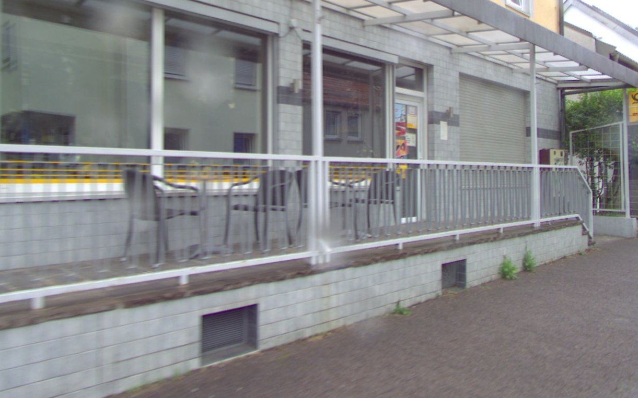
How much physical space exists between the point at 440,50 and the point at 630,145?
5.71 metres

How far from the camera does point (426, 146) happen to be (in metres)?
8.87

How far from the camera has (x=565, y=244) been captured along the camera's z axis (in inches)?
340

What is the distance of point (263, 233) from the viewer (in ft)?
19.6

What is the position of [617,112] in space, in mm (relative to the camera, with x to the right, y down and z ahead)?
(6568, -1882, 12187)

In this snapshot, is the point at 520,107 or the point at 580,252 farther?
the point at 520,107

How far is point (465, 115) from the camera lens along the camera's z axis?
31.7 feet

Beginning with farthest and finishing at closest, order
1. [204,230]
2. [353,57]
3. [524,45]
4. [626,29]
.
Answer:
[626,29] → [524,45] → [353,57] → [204,230]

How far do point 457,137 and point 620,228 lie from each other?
16.8ft

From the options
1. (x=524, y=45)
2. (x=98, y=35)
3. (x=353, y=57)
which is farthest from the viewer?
(x=524, y=45)

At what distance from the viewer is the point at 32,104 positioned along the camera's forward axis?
860 cm

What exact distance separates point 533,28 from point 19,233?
36.5 feet

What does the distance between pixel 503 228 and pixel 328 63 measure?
3811 mm

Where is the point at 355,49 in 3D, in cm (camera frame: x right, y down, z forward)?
(50, -198, 709)

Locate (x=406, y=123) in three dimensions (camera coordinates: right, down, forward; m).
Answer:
(1.40, -1.19, 8.55)

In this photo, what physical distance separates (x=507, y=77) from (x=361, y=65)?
378cm

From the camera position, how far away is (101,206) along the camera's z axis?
4.53 m

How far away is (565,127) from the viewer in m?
12.8

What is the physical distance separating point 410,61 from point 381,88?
80cm

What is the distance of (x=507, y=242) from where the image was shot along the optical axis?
7.24m

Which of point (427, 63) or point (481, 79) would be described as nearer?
point (427, 63)

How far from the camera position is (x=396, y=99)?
8187mm

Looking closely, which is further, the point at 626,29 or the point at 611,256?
the point at 626,29
